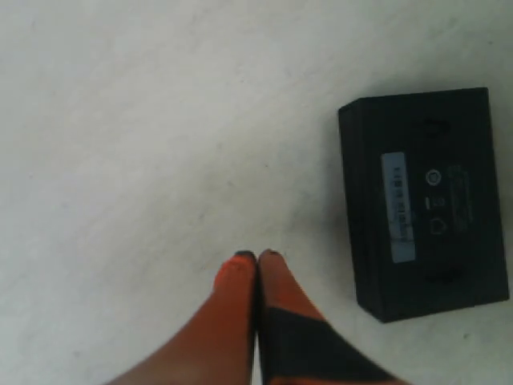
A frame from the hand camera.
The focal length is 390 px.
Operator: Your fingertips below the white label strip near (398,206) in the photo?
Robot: yes
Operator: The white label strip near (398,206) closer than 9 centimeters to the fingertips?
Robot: yes
